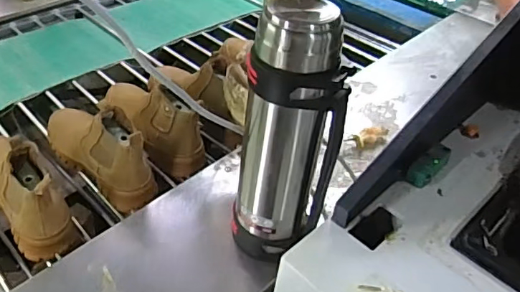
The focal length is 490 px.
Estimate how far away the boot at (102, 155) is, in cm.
91.7
